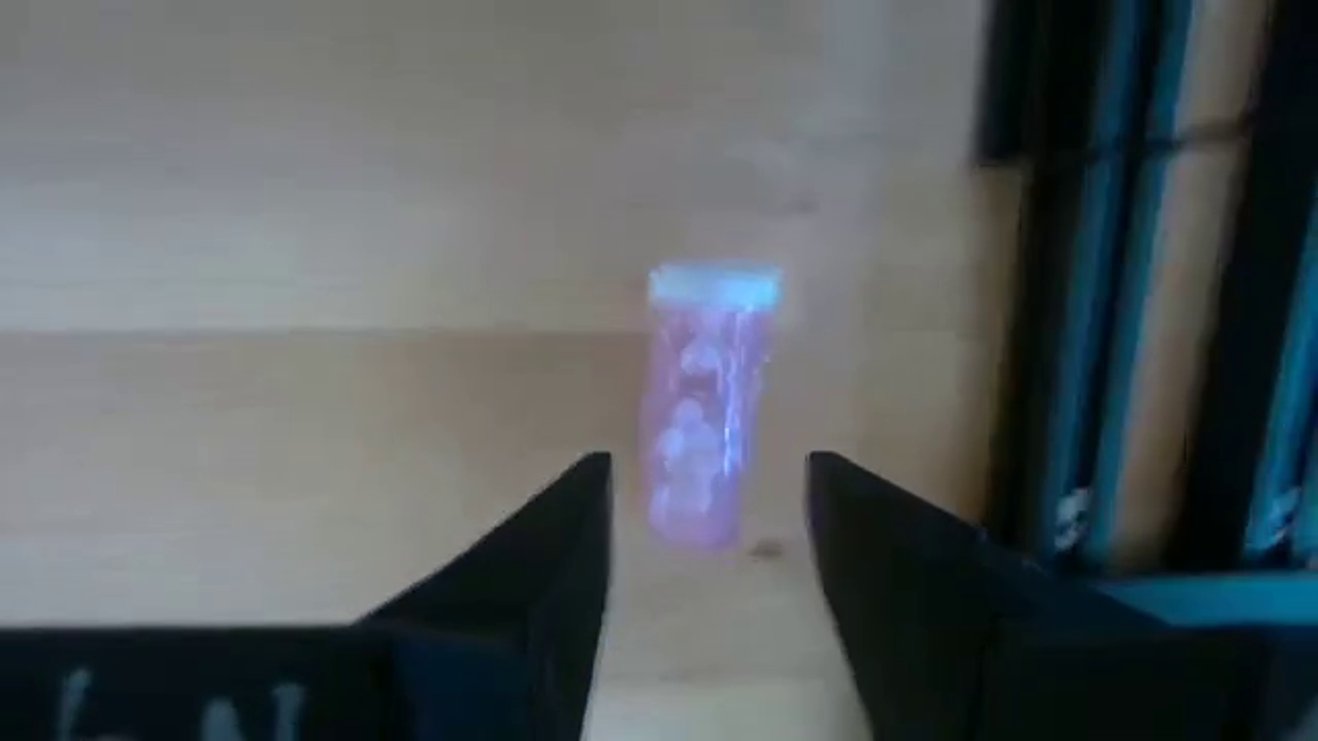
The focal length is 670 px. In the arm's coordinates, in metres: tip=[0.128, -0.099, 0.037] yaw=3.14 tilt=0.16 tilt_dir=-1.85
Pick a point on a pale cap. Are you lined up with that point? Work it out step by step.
Pale cap: pixel (715, 287)
Going straight down, the gripper lands at: (694, 401)
Gap right in the image ≈ 0.004 m
Gap up in the image ≈ 0.027 m
Image right, in the arm's axes = (cos(yaw), sin(yaw)) = (cos(3.14), sin(3.14)) = (-1.000, 0.002)
Image up, in the arm's axes = (-sin(yaw), cos(yaw)) = (-0.002, -1.000)
Move = gap right * image right + gap up * image up = 0.004 * (-1.000, 0.002) + 0.027 * (-0.002, -1.000) = (-0.004, -0.027) m
Target = tip + move = (0.128, -0.099) + (-0.004, -0.027) = (0.124, -0.126) m
Length of the move = sqrt((-0.004)^2 + (-0.027)^2) = 0.027 m
Lined up (within 0.02 m)? 0.027 >= 0.02, so no
